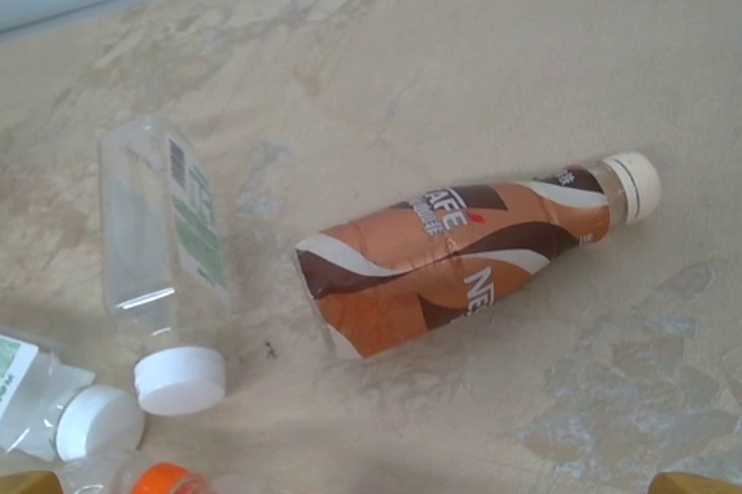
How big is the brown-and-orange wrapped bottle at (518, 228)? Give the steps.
Real span ≈ 16.1 cm
Edges: (315, 305), (657, 176)
Span in the image = √((657 − 315)² + (305 − 176)²) = 366 px
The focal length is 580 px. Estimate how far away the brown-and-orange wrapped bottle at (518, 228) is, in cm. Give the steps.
Depth = focal length × real span / span in the image = 580 × 16.1 / 366 = 25.5 cm
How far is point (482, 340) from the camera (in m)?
0.273
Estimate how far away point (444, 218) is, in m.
0.240
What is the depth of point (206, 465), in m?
0.284
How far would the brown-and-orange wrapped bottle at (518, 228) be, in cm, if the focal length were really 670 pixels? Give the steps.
Depth = focal length × real span / span in the image = 670 × 16.1 / 366 = 29.5 cm
